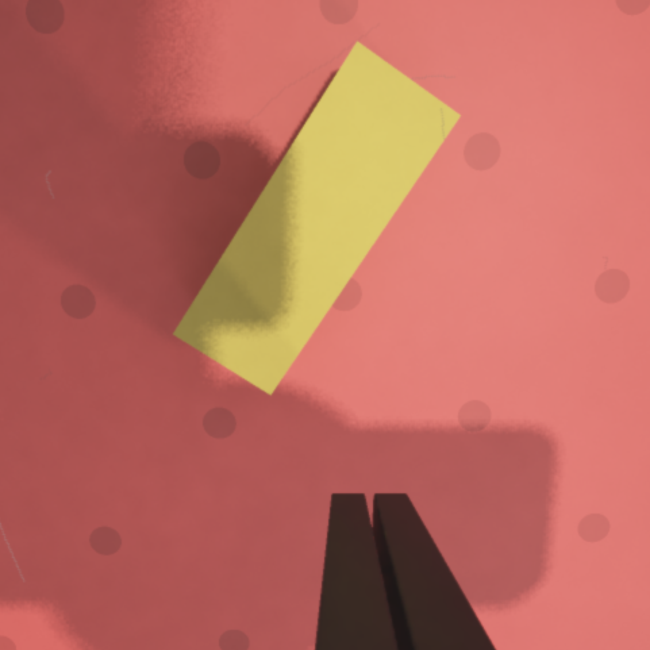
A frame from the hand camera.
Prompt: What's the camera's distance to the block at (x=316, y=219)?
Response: Roughly 4 in from the viewpoint.

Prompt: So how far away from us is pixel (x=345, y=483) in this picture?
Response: 6 in or so.

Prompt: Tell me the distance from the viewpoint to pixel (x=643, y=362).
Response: I'd estimate 5 in.

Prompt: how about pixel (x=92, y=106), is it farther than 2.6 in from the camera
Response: Yes.

